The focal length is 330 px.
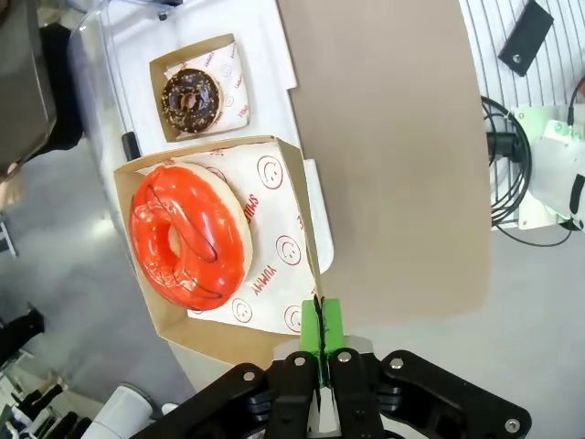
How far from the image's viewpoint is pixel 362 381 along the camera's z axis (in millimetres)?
92

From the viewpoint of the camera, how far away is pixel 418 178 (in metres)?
0.444

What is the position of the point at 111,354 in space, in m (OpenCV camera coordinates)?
(-1.516, 1.101, 2.367)

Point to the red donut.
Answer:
(190,234)

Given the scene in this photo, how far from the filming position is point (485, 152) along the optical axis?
1.330ft

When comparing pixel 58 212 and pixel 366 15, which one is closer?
pixel 366 15

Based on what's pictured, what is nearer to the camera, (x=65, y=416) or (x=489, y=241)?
(x=489, y=241)

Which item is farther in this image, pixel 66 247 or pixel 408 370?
pixel 66 247

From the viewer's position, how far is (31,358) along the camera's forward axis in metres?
3.160

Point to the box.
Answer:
(291, 175)

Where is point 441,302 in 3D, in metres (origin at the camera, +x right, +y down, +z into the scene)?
(0.256, 0.133, 0.516)

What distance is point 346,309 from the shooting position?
0.559m

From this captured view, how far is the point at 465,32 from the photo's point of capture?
346 mm

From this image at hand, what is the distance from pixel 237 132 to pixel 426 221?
30.6 centimetres

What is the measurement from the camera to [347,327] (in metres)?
0.574

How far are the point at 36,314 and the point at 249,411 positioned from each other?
3677 mm

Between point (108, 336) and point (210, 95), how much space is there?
2.505 metres

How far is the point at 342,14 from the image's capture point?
0.374 meters

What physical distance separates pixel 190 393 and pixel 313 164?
244.6 cm
